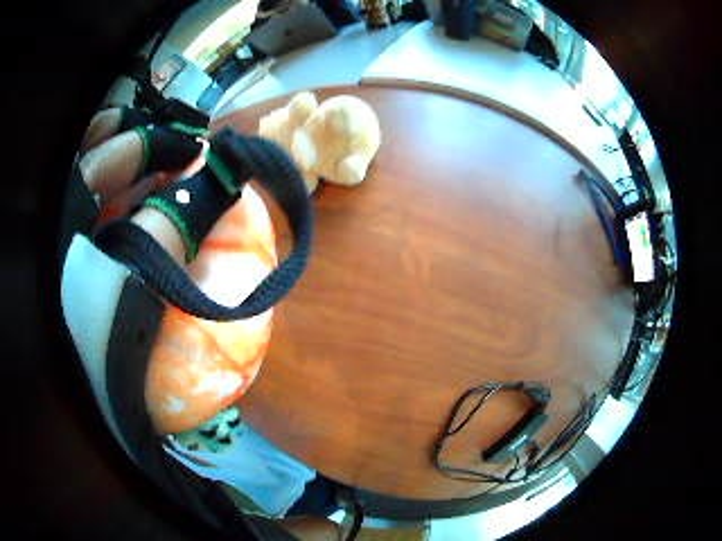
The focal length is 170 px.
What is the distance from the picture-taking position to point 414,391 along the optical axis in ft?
0.46

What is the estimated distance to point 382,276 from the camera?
0.15 meters

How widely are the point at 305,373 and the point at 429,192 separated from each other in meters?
0.23

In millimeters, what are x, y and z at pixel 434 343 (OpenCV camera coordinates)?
(62, 77, 140)

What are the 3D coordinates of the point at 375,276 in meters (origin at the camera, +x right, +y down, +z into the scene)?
(0.008, 0.014, 0.155)

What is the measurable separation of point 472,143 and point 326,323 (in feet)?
0.83

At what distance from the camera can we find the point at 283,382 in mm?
166

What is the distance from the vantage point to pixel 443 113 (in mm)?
155

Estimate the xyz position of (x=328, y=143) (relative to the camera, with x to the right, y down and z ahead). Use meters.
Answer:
(-0.033, -0.103, 0.128)

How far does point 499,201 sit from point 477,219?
3.5cm

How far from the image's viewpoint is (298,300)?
0.17 m

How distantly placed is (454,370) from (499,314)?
6.9 centimetres

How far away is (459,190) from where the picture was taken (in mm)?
146

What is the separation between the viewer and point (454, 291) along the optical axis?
141 millimetres

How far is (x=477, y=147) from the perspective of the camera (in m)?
0.14

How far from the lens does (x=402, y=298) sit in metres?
0.15

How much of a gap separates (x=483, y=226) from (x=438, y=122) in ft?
0.44

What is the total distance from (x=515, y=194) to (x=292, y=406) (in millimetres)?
360
